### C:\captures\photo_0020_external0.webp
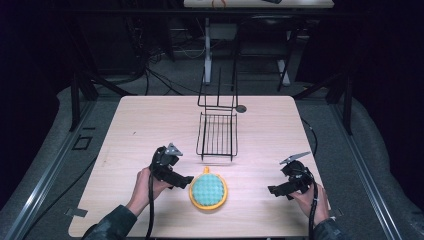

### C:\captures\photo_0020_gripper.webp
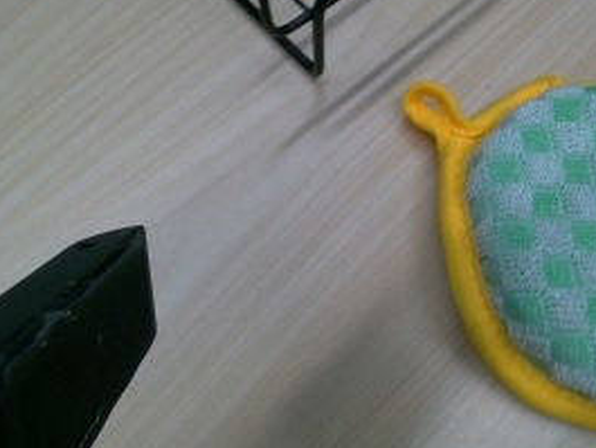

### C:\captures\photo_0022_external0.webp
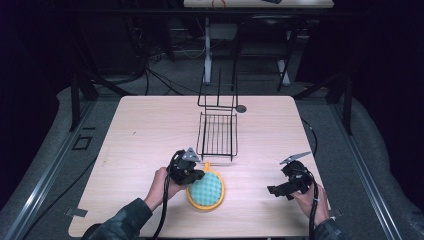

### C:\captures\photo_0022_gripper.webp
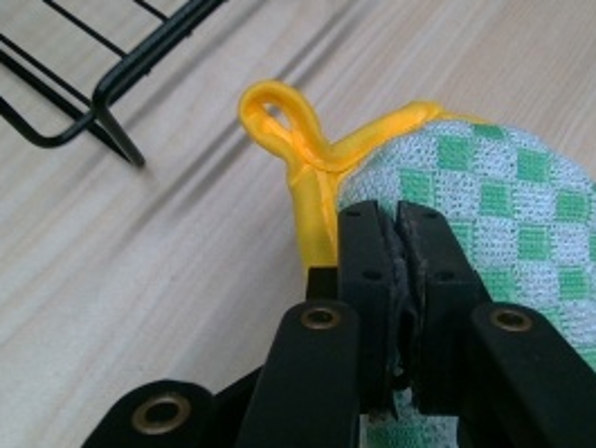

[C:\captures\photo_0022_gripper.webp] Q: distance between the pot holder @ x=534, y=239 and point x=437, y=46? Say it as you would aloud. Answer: ten centimetres
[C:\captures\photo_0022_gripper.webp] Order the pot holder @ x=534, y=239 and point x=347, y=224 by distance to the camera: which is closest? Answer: point x=347, y=224
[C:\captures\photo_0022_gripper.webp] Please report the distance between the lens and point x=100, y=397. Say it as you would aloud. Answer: fifteen centimetres
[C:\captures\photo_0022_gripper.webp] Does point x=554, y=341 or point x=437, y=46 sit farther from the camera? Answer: point x=437, y=46
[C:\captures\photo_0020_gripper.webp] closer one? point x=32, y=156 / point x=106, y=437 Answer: point x=106, y=437
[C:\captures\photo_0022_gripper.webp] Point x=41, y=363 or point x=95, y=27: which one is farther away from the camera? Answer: point x=95, y=27
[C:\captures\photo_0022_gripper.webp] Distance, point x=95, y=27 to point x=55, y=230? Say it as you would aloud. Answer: eight centimetres
